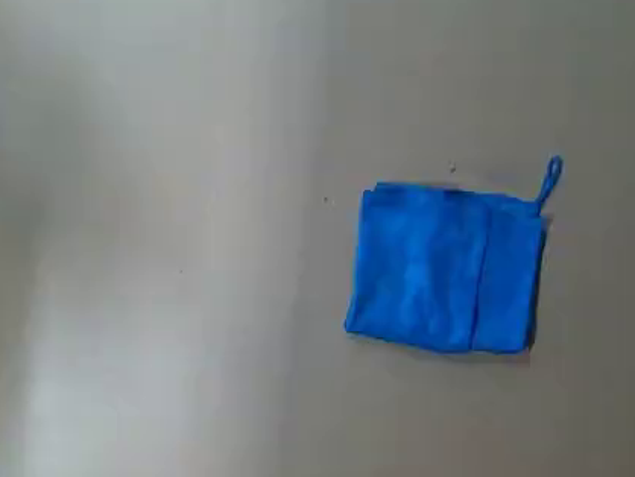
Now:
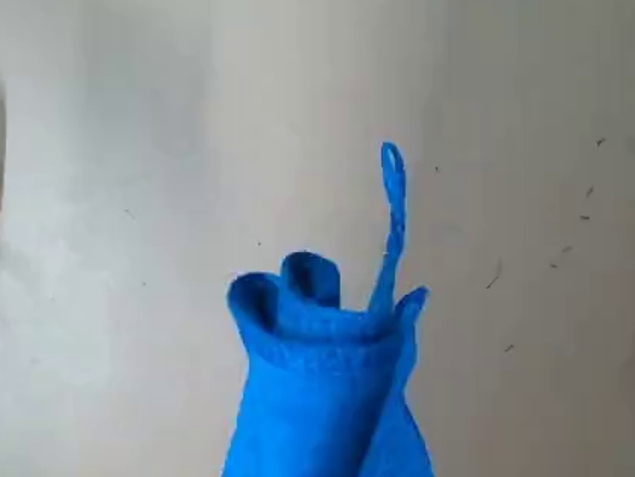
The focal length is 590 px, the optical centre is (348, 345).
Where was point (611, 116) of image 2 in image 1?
[457, 150]
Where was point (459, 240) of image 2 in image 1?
[348, 257]
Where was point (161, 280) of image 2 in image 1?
[96, 309]
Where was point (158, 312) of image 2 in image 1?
[94, 337]
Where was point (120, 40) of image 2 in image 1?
[54, 109]
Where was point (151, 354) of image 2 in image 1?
[89, 376]
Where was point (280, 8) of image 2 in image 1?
[187, 79]
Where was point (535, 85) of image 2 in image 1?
[396, 130]
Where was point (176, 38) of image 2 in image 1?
[102, 106]
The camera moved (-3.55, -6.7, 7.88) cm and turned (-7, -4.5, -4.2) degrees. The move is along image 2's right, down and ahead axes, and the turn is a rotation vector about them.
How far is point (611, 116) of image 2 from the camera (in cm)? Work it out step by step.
Same point in image 1: (457, 150)
Lens distortion: small
With the camera's turn undone = (457, 150) rotated by (7, 4.5, 4.2) degrees = (530, 73)
Shift in x = 530 − 611 = -81 px
Pixels from centre = 530 − 348 = 182 px
Depth = (focal length × move right − pixels from centre × move ahead) ÷ shift = (590 × (-3.55) − 182 × 7.88) ÷ (-81) = (-2094.5 − 1434.16) ÷ (-81) = -3528.66 ÷ (-81) = 43.6 cm
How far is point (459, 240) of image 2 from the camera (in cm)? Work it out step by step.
Same point in image 1: (348, 257)
Lens distortion: small
With the camera's turn undone = (348, 257) rotated by (7, 4.5, 4.2) degrees = (404, 183)
Shift in y = 183 − 240 = -57 px
Pixels from centre = 183 − 345 = -162 px
Depth = (focal length × move down − pixels from centre × move ahead) ÷ shift = (590 × (-6.7) − (-162) × 7.88) ÷ (-57) = (-3953 − (-1276.56)) ÷ (-57) = -2676.44 ÷ (-57) = 47.0 cm
